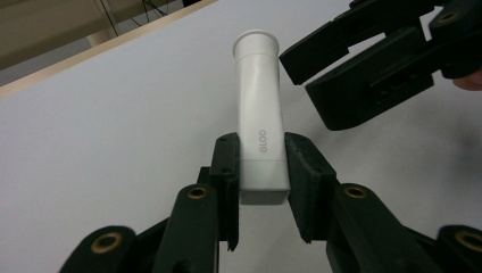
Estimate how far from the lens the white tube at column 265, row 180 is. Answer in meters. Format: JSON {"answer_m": 0.080}
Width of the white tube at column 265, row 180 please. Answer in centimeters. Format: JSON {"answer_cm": 1.6}
